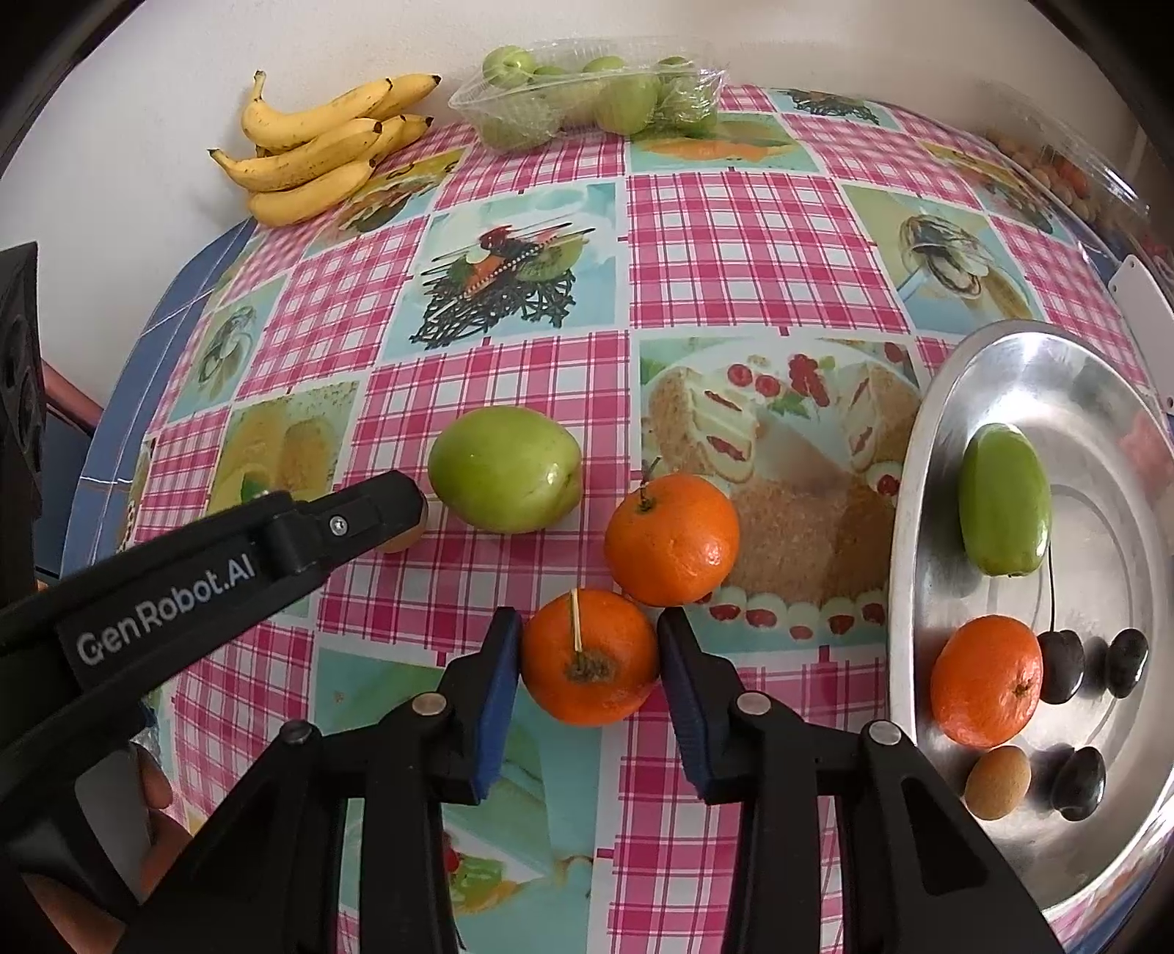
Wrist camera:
Question: To grasp the orange at x=670, y=541, what opening width is needed (m)? Just the number.
Answer: 0.033

Question: Camera distance of the orange at x=670, y=541 (m)? Just the number.
Answer: 0.106

Question: Checking: how far is the green fruit at x=507, y=468 from my camera right now (m)? Just the number.
Answer: 0.122

Question: I want to know how far the tangerine at x=601, y=684 is from the camera. [m] Just the number.
Answer: 0.100

